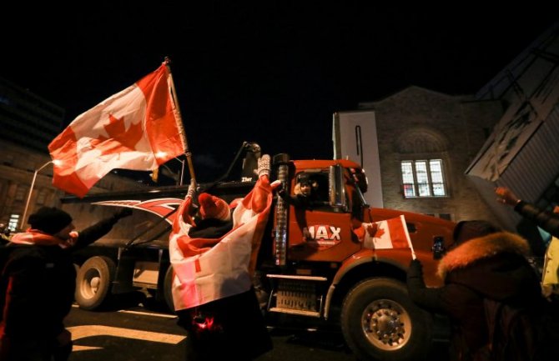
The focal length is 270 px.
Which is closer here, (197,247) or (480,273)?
(480,273)

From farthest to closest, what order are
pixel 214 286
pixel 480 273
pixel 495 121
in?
pixel 495 121
pixel 214 286
pixel 480 273

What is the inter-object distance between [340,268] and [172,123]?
3726 millimetres

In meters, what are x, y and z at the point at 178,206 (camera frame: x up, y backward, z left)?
(-0.62, -6.38, 2.43)

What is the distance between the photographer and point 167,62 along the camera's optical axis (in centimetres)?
469

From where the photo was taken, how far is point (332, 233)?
4680 mm

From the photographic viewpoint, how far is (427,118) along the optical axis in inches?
705

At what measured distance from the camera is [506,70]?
1695 centimetres

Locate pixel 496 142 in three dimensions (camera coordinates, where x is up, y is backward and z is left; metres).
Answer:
(1.85, -13.11, -10.71)

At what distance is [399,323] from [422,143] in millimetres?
16509

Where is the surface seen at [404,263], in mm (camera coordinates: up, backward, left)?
(-1282, -4090, -1917)

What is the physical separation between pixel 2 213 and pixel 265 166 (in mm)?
52484

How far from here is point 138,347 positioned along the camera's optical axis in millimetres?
4309

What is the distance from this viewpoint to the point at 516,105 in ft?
42.4

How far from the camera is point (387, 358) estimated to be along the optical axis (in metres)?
3.76

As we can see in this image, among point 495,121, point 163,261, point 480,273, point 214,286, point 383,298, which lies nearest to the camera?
point 480,273

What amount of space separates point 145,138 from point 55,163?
4.42ft

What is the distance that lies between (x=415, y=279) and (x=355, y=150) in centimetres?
1631

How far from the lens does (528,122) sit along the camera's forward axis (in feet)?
37.3

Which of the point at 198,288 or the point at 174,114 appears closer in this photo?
the point at 198,288

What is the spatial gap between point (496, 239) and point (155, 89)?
5.04 m

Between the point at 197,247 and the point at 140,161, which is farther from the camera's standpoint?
the point at 140,161

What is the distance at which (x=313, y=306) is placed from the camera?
4.50 m
